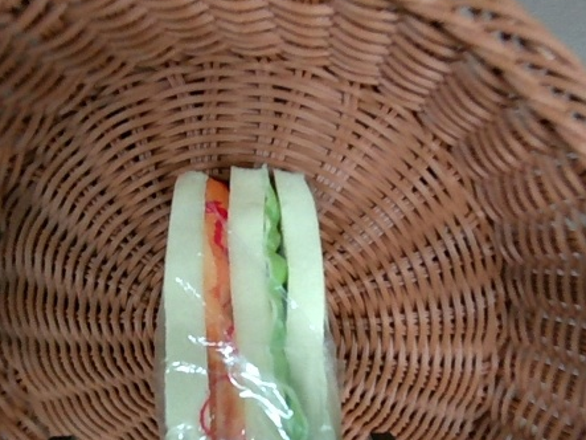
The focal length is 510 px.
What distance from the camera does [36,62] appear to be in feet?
0.574

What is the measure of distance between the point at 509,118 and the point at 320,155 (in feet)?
0.221

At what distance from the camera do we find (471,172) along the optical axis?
0.193m

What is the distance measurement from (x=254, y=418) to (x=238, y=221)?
0.058 m

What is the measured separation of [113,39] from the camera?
0.582 ft

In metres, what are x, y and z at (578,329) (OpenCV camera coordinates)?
(0.101, 0.039, 0.179)

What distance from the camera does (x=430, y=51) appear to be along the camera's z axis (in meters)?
0.162

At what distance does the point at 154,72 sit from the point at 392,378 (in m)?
0.155

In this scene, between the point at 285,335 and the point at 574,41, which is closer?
the point at 285,335

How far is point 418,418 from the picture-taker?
21.8 centimetres

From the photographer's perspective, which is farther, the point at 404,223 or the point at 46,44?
the point at 404,223

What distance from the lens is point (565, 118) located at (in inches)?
5.87

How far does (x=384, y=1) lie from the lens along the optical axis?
15.5 cm

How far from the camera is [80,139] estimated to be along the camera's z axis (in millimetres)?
201

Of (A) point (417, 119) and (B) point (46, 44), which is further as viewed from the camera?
(A) point (417, 119)

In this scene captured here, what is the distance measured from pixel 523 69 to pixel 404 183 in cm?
6.0

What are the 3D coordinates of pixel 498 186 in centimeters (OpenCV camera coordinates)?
(7.4, -1.2, 18.6)

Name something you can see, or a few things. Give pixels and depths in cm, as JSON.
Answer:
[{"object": "sandwich", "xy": [249, 354], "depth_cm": 14.9}]
